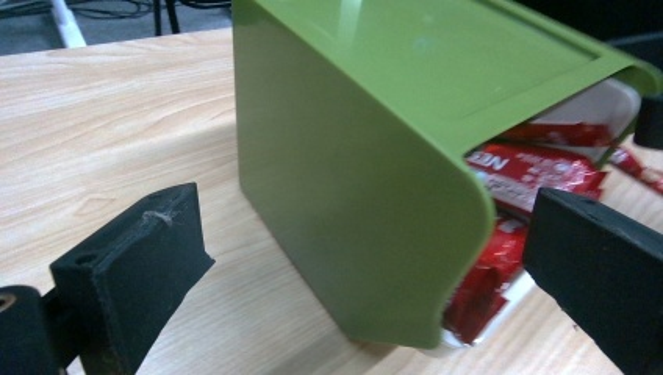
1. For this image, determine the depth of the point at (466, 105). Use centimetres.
It's 11.0 cm away.
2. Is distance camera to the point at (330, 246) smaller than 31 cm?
yes
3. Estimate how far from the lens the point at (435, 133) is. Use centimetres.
8.9 cm or so.
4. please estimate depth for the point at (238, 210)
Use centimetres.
That's 21.8 cm.
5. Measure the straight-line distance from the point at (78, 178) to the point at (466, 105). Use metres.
That's roughly 0.228 m.
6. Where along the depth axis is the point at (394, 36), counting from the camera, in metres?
The camera is 0.140 m from the point at (394, 36).
